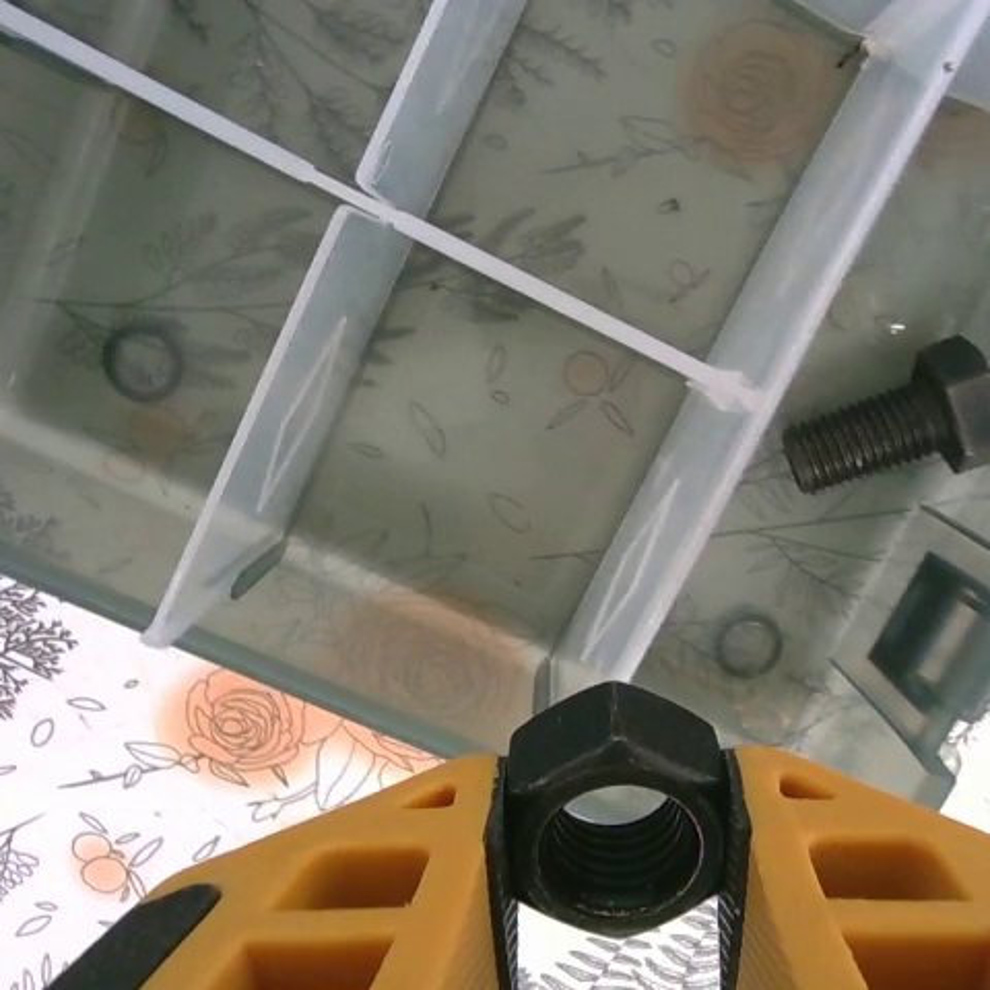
> A robot reported the black hex nut @ (625, 877) as the less distant object compared with the thick black bolt @ (951, 413). Was that report accurate?
a) yes
b) no
a) yes
> Suppose the gripper picks items starting from the bottom of the frame and working up. Which of the black hex nut @ (625, 877) or the thick black bolt @ (951, 413) does it pick first?
a) the thick black bolt
b) the black hex nut
b) the black hex nut
> With one ping from a sonar on the camera, would it pick up the echo off the black hex nut @ (625, 877) before the one off the thick black bolt @ (951, 413)?
a) no
b) yes
b) yes
> If you rotated this photo by 180 degrees, would the black hex nut @ (625, 877) be the lower of the two, compared with the thick black bolt @ (951, 413)?
a) no
b) yes
a) no
> If you stood behind the camera looking the way it points, which hand would be on the side of the thick black bolt @ (951, 413): right or left?
a) right
b) left
a) right
> If you rotated the image a full 360 degrees, which side of the black hex nut @ (625, 877) would the thick black bolt @ (951, 413) be on, right or left?
a) right
b) left
a) right
